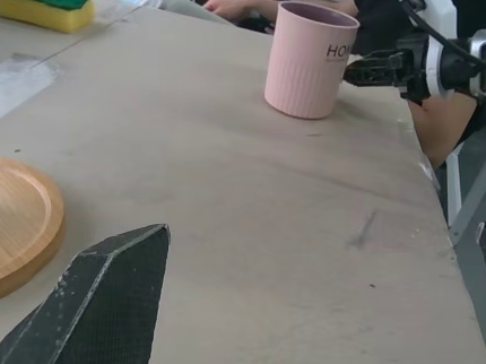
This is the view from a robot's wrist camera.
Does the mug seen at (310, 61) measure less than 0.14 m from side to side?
Yes
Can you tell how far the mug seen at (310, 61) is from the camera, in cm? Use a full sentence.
The mug seen at (310, 61) has a depth from the camera of 39.8 cm.
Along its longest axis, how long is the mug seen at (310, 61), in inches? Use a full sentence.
Tip to tip, the mug seen at (310, 61) measures about 4.4 in.
